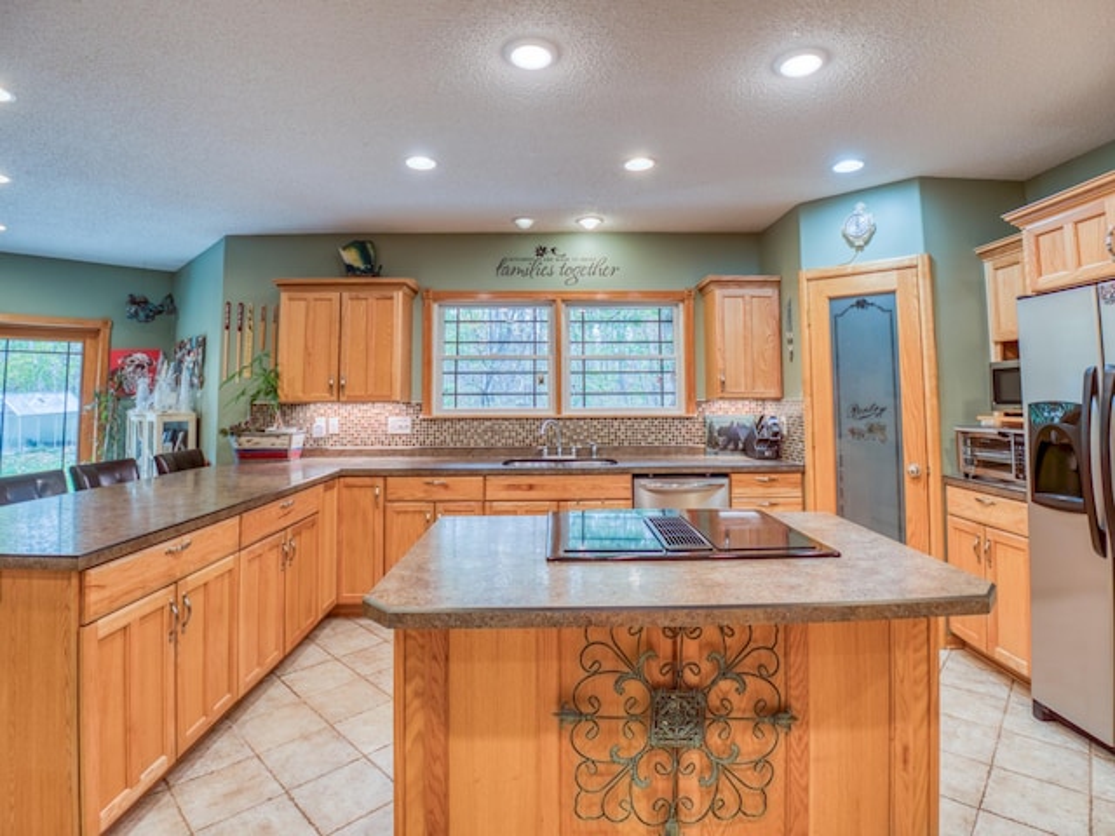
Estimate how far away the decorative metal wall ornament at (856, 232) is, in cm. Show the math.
Endpoints: (861, 202), (850, 263)
Physical span: about 37.7 cm
Span in pixels = sqrt((861 - 850)^2 + (263 - 202)^2) = 62 px
Focal length: about 550 px
Depth = focal length * physical span / span in pixels = 550 * 37.7 / 62 = 334.4 cm
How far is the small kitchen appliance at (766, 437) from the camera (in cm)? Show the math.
Endpoints: (764, 414), (764, 459)
Physical span: about 31.5 cm
Span in pixels = 459 - 414 = 45 px
Depth = focal length * physical span / span in pixels = 550 * 31.5 / 45 = 385.0 cm
